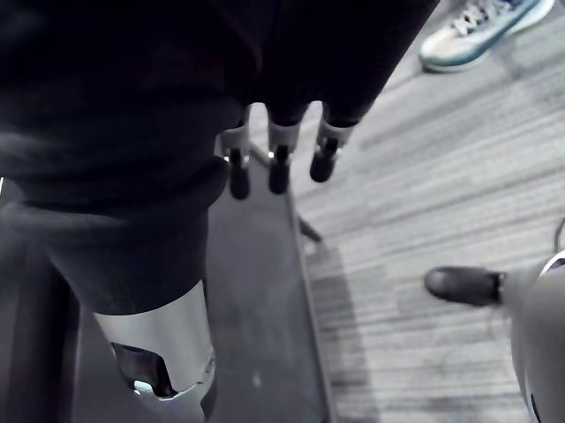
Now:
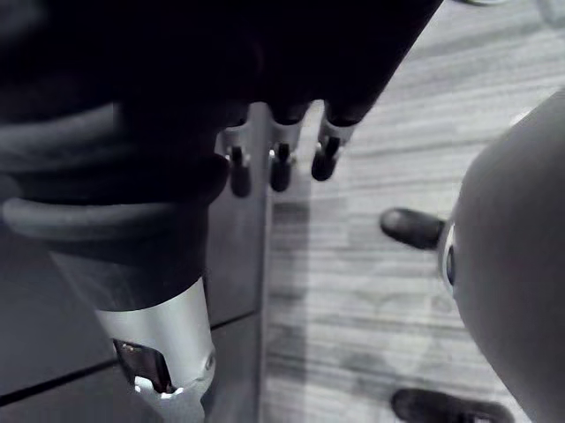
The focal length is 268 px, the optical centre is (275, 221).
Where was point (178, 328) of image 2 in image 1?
on the gripper
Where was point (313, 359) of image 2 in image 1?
out of view
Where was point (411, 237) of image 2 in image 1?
[465, 296]
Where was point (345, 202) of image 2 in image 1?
[382, 269]
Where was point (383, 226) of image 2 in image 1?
[430, 288]
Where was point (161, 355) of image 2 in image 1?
on the gripper
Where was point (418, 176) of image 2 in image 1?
[449, 231]
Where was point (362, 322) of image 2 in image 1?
[439, 402]
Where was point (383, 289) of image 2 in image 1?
[452, 359]
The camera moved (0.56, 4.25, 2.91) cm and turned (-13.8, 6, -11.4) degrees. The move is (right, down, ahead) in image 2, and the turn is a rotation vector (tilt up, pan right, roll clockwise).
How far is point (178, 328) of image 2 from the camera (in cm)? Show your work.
Same point in image 1: it moves with the camera, so can't triangulate
Depth ≈ 7.1 cm
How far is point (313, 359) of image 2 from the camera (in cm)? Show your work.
Same point in image 1: out of view, so can't triangulate
Depth ≈ 59.5 cm
